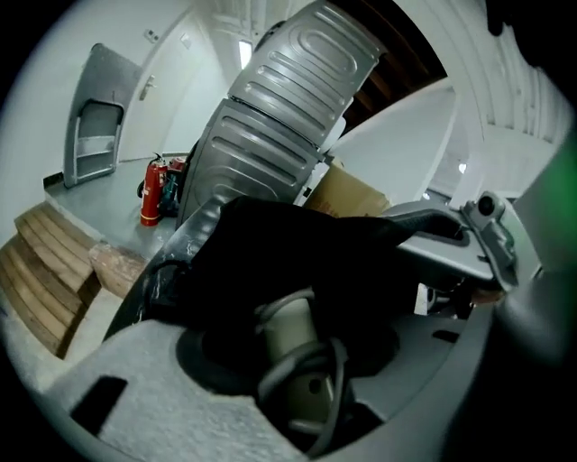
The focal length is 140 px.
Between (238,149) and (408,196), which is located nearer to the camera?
(238,149)

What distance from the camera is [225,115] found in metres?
0.423

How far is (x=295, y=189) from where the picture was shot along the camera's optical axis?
0.657m

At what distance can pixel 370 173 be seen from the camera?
129.6 cm

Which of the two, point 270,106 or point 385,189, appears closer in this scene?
point 270,106

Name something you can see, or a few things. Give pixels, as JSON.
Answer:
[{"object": "bag", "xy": [297, 254]}]

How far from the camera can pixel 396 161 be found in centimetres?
103.2

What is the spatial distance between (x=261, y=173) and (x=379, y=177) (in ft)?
4.042

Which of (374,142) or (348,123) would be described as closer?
(374,142)

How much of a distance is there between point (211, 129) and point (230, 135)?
0.280 ft

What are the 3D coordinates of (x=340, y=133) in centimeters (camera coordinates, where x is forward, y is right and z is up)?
(60.2, 27.4, 50.9)

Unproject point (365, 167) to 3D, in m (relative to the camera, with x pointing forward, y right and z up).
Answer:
(1.381, 0.901, 0.729)

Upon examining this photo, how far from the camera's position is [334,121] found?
51.7 centimetres

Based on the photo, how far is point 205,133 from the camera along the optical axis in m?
0.439

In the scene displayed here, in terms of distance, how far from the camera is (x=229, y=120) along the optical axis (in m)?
0.437

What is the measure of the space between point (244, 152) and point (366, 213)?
1.874 ft

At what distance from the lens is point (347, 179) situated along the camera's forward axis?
657 millimetres

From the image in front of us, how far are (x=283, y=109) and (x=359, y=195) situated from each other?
49.8cm
